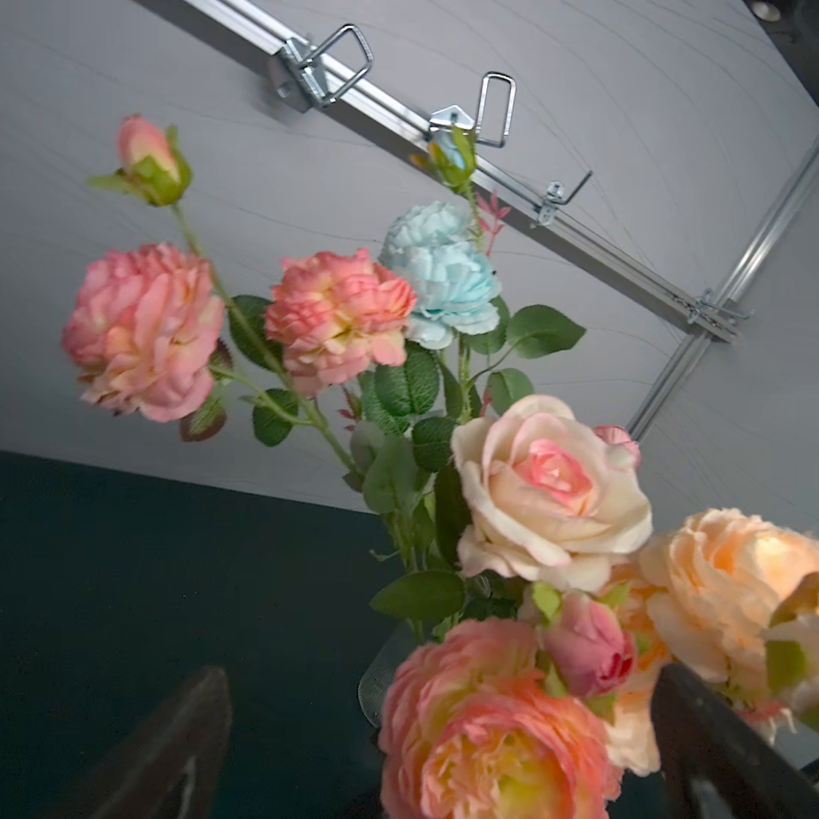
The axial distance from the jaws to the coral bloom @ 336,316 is 15.9 cm.
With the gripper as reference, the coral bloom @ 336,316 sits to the left.
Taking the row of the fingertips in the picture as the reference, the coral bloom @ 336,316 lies above it.
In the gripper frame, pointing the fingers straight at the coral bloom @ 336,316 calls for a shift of 4.7 cm left and 2.8 cm up.
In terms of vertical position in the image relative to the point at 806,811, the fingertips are further up.
